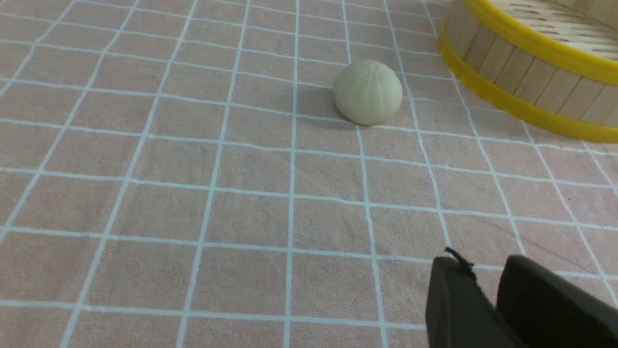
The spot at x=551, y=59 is 5.5 centimeters above the work surface.
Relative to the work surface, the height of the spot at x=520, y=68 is 3.8 centimeters.
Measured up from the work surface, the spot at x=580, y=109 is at 2.4 centimeters.
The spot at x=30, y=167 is 0.0 centimeters above the work surface.
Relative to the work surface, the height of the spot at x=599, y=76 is 5.6 centimeters.
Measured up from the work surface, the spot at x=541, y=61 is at 5.0 centimeters.
